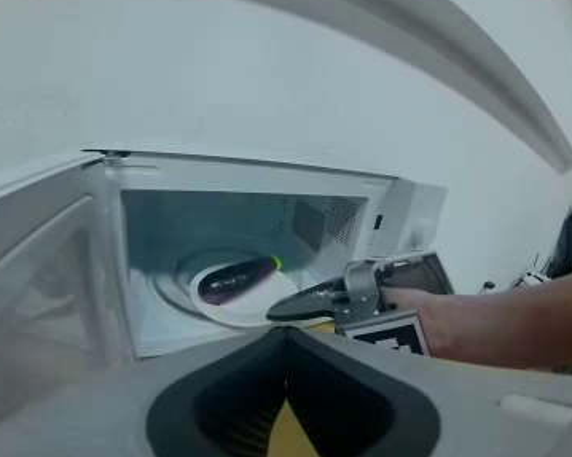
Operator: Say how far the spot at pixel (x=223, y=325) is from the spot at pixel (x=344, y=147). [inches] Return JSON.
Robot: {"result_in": 21.7}
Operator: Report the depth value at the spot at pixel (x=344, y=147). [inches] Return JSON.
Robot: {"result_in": 25.1}
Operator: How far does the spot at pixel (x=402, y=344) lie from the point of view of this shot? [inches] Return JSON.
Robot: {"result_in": 5.7}
